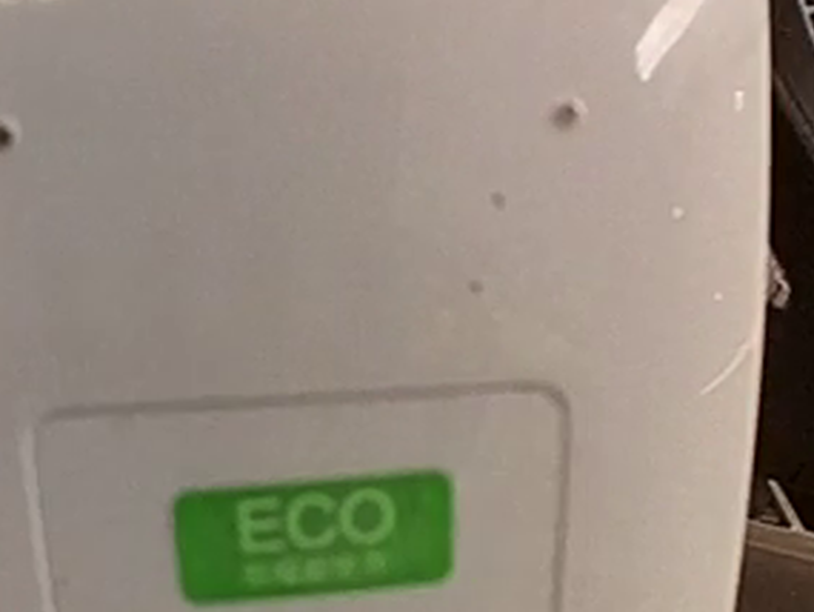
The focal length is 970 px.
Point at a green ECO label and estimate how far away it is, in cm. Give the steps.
Pixel: (381, 530)
Edges: (179, 550), (452, 526)
Apparent size = sqrt((452 - 179)^2 + (550 - 526)^2) = 274 px
Actual size: about 1.4 cm
Distance from the camera = focal length * actual size / apparent size = 970 * 1.4 / 274 = 5.0 cm
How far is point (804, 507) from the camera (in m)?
0.799
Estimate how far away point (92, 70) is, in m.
0.044
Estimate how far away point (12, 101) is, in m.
0.044
